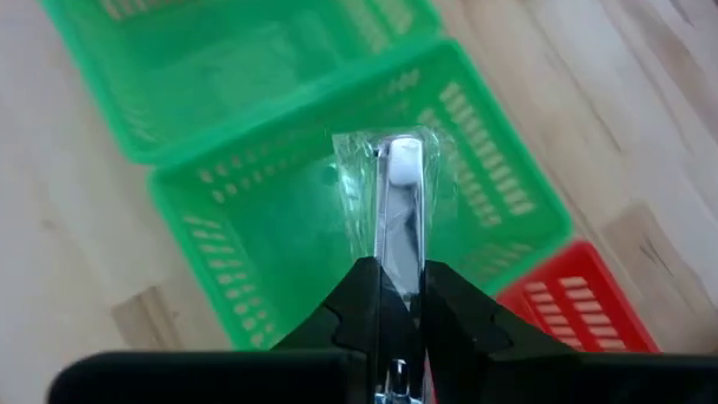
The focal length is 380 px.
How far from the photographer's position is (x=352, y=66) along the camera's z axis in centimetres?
17.1

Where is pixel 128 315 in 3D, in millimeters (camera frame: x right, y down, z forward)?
(-111, 55, 185)

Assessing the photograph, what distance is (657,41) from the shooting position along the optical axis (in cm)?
29.0

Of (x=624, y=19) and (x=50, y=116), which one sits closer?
(x=50, y=116)

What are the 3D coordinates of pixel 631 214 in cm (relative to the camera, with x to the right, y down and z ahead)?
(18.2, 0.8, 25.2)

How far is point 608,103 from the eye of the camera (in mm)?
269

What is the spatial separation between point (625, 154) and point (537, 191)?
13.3 cm

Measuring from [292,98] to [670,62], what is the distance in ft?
0.986

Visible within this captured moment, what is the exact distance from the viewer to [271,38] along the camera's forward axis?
0.229 m

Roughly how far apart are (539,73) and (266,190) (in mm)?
200

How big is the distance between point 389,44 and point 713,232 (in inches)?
10.18

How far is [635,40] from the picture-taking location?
287 mm

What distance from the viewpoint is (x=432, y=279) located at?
90mm

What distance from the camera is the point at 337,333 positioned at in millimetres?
64

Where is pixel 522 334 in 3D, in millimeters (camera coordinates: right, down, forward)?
(27, 22, 63)

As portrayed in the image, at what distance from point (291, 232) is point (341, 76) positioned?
85 mm

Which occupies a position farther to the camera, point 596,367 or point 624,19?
point 624,19

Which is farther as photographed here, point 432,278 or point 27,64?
point 27,64

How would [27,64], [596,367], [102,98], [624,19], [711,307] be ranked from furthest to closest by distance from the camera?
[624,19] > [711,307] > [27,64] > [102,98] > [596,367]

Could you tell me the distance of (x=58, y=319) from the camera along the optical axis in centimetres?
17.9

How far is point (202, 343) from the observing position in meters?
0.188

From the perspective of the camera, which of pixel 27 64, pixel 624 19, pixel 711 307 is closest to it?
pixel 27 64

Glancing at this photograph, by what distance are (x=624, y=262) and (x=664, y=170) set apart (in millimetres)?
78
